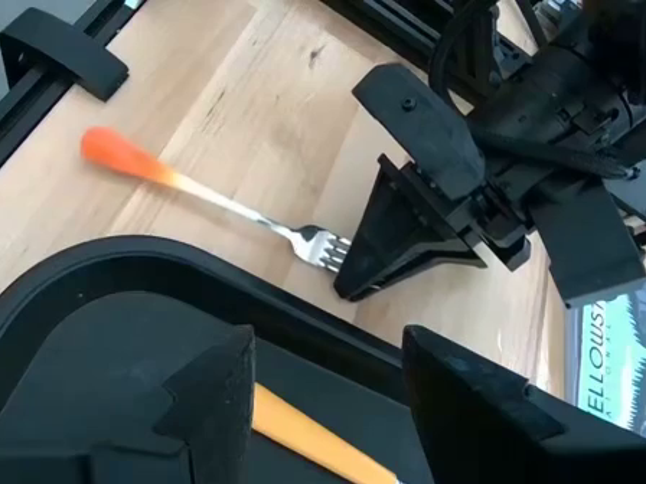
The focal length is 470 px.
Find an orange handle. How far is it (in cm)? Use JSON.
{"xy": [283, 424], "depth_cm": 22.0}
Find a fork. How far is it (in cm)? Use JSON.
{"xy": [320, 247], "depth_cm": 27.4}
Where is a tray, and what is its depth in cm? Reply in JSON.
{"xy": [116, 310], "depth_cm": 21.4}
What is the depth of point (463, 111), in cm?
37.3
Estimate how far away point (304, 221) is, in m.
0.28
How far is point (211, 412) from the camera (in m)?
0.07
